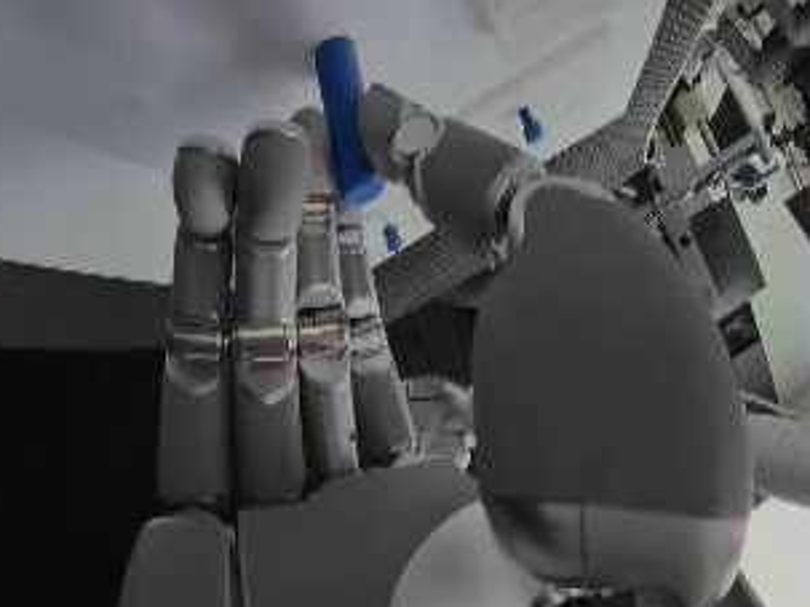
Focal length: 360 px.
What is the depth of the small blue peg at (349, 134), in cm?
10.8
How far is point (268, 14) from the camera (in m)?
0.10
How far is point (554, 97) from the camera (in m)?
0.24
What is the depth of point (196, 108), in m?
0.12
